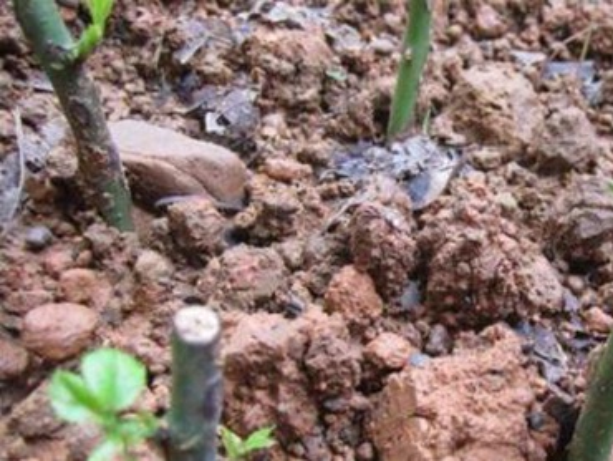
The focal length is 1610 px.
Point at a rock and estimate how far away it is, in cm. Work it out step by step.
Location: (484, 266)
Opposite edges: (424, 219), (550, 312)
Size in the image = √((550 - 424)² + (312 - 219)²) = 157 px
True size ≈ 4.6 cm
Depth = focal length · true size / size in the image = 1610 · 4.6 / 157 = 47.2 cm
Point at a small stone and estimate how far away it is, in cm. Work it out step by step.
Location: (178, 164)
Opposite edges: (115, 143), (244, 186)
Size in the image = √((244 - 115)² + (186 - 143)²) = 136 px
True size ≈ 4.2 cm
Depth = focal length · true size / size in the image = 1610 · 4.2 / 136 = 49.7 cm
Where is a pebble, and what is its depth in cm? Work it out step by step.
Location: (58, 330)
Opposite edges: (22, 337), (96, 322)
Size in the image = √((96 - 22)² + (337 - 322)²) = 76 px
True size ≈ 2.1 cm
Depth = focal length · true size / size in the image = 1610 · 2.1 / 76 = 44.5 cm
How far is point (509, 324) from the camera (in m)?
0.48
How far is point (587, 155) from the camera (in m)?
0.54
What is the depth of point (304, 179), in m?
0.51
